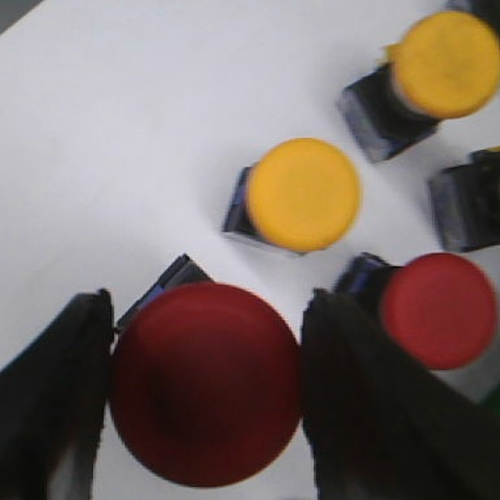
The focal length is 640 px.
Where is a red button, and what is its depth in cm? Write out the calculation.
Pixel: (205, 386)
Edge pixels: (205, 282), (205, 486)
Span in the image = 486 - 282 = 204 px
True span ≈ 3.6 cm
Depth = focal length · true span / span in the image = 640 · 3.6 / 204 = 11.3 cm
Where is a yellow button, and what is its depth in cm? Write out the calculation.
Pixel: (305, 192)
Edge pixels: (262, 236), (344, 154)
Span in the image = √((344 - 262)² + (236 - 154)²) = 116 px
True span ≈ 3.9 cm
Depth = focal length · true span / span in the image = 640 · 3.9 / 116 = 21.5 cm
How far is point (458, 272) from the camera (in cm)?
21.2
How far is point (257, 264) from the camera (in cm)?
28.3
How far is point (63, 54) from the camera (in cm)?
28.9
